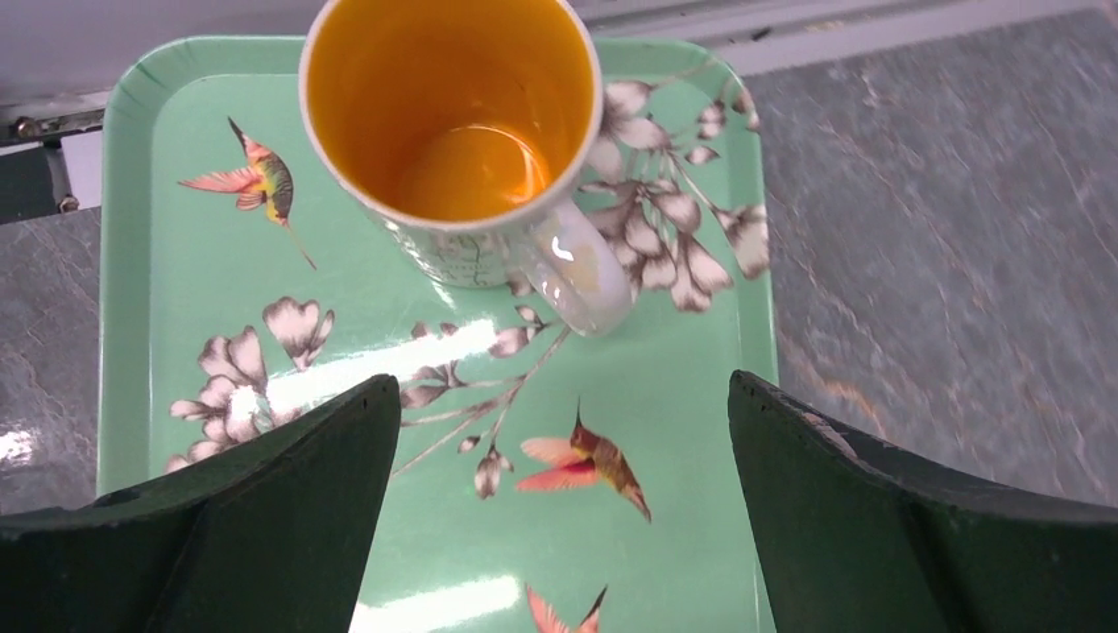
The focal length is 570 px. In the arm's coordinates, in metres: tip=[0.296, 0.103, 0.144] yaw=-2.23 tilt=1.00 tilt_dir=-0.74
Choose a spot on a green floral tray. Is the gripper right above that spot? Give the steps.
Green floral tray: pixel (564, 491)
Where the gripper would land: (528, 387)
Gap right in the picture ≈ 0.018 m
Gap up in the picture ≈ -0.049 m
Picture right, in the arm's axes = (cos(yaw), sin(yaw)) = (cos(-2.23), sin(-2.23)) = (-0.612, -0.790)
Picture up, in the arm's axes = (-sin(yaw), cos(yaw)) = (0.790, -0.612)
Move = gap right × picture right + gap up × picture up = 0.018 × (-0.612, -0.790) + (-0.049) × (0.790, -0.612) = (-0.050, 0.016) m
Goal = tip + move = (0.296, 0.103) + (-0.050, 0.016) = (0.246, 0.119) m
Length of the move = √((-0.050)² + 0.016²) = 0.052 m
Lined up (within 0.02 m)? 0.052 ≥ 0.02, so no
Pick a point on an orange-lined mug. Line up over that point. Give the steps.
Orange-lined mug: pixel (452, 86)
Where the gripper would land: (528, 387)
Gap right in the picture ≈ -0.035 m
Gap up in the picture ≈ 0.126 m
Picture right, in the arm's axes = (cos(yaw), sin(yaw)) = (cos(-2.23), sin(-2.23)) = (-0.612, -0.790)
Picture up, in the arm's axes = (-sin(yaw), cos(yaw)) = (0.790, -0.612)
Move = gap right × picture right + gap up × picture up = -0.035 × (-0.612, -0.790) + 0.126 × (0.790, -0.612) = (0.121, -0.049) m
Goal = tip + move = (0.296, 0.103) + (0.121, -0.049) = (0.417, 0.054) m
Length of the move = √(0.121² + (-0.049)²) = 0.131 m
Lined up before the move (within 0.02 m)? 0.131 ≥ 0.02, so no
